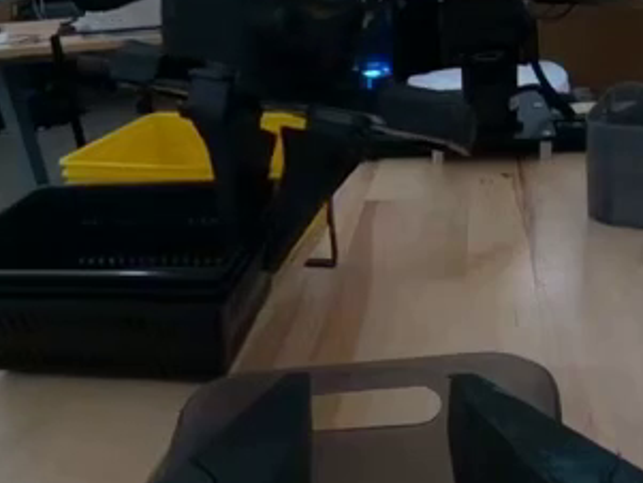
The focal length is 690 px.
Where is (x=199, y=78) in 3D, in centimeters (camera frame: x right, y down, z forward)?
(-5.8, -7.7, 33.4)

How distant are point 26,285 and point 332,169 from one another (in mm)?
157

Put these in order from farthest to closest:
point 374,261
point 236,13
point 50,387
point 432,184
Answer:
point 432,184, point 374,261, point 50,387, point 236,13

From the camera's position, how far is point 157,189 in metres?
0.42

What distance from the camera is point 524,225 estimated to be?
0.57m

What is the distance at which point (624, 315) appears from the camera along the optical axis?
0.43 metres

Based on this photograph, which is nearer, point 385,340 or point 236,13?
point 236,13

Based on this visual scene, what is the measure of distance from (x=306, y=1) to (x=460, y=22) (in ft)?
1.35

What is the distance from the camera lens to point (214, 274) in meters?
0.32

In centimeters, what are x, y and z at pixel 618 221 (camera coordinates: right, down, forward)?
(23.9, -1.6, 55.6)

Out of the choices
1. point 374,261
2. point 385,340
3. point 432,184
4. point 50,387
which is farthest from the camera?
point 432,184

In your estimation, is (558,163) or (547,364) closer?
(547,364)

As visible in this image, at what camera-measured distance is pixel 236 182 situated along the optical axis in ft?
1.13

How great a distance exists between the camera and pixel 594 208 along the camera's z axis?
562 millimetres

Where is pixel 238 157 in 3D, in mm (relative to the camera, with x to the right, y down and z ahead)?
(-40, -41, 341)

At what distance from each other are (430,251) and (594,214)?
144 millimetres

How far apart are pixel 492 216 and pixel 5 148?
414.6cm

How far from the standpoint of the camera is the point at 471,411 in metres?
0.09

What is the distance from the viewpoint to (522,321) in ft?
1.44

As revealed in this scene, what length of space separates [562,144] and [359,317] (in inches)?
14.94

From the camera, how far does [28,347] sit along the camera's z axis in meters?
0.36

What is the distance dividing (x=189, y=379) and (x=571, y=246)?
1.055ft

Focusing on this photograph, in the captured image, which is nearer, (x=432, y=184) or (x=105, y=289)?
(x=105, y=289)
